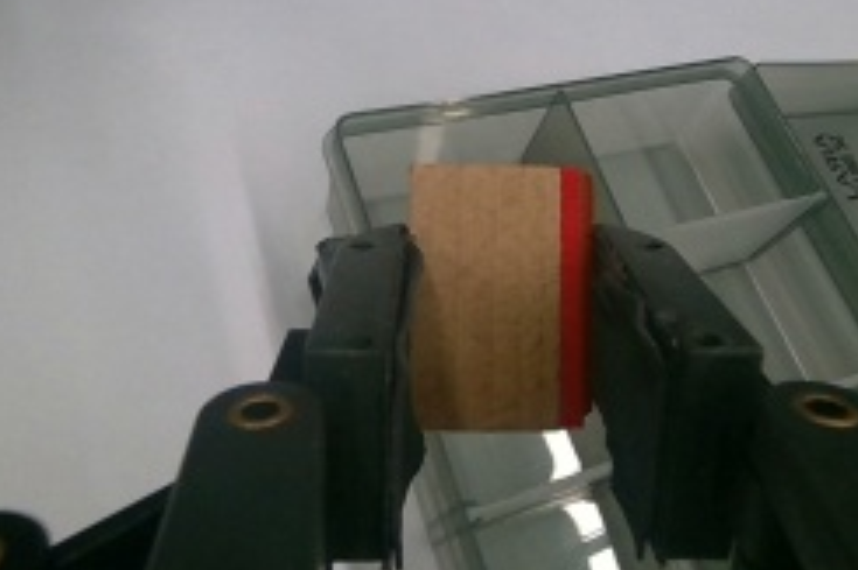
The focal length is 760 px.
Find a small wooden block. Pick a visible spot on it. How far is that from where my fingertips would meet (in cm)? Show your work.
Where the fingertips would meet: at (496, 281), depth ≈ 11.2 cm
Small wooden block: at (502, 215), depth ≈ 8.7 cm
Ahead = object depth - fingertip depth = 8.7 - 11.2 = -2.5 cm
Right of the fingertips ≈ -0.1 cm
Down from the fingertips ≈ -0.9 cm
Straight-line distance = sqrt(ahead^2 + right^2 + down^2) = sqrt((-2.5)^2 + (-0.1)^2 + (-0.9)^2) = 2.7 cm
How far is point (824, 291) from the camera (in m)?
0.240
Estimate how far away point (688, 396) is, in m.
0.067
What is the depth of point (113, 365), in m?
0.190
